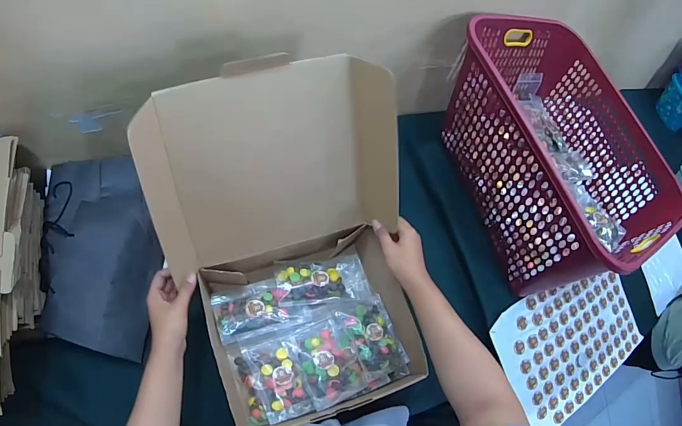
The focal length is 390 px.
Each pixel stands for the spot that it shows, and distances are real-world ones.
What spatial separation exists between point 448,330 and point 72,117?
75.8 centimetres

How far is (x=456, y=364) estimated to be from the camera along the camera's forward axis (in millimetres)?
484

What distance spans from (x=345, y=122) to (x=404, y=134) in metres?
0.330

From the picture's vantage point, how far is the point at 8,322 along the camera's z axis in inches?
16.34

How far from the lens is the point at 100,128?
64.5cm

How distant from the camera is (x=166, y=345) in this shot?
46.0 cm

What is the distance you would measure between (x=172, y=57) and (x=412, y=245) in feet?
1.768

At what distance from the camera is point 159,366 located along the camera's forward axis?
443 millimetres

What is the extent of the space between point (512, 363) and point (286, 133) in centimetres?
62.9

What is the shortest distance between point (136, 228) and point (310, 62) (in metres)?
0.457

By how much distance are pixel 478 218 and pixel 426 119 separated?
264 millimetres

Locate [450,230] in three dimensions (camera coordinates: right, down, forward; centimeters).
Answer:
(24.1, 4.2, 82.1)

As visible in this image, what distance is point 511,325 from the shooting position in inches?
28.93

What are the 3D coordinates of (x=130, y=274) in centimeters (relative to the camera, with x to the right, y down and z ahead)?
(-37.8, 12.4, 62.6)

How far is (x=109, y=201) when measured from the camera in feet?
2.218

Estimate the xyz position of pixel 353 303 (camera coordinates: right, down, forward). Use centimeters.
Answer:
(2.7, 16.7, 69.7)

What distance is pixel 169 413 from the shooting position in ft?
1.392

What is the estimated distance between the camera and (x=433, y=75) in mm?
820
